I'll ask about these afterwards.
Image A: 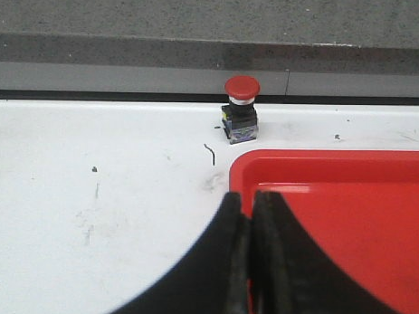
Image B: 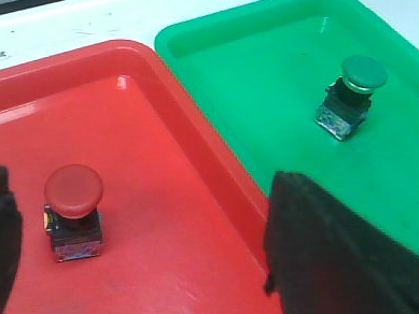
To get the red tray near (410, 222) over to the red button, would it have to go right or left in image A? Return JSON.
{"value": "left"}

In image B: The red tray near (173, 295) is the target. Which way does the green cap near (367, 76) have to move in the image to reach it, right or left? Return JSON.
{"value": "left"}

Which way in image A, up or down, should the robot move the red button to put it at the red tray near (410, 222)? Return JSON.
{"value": "down"}

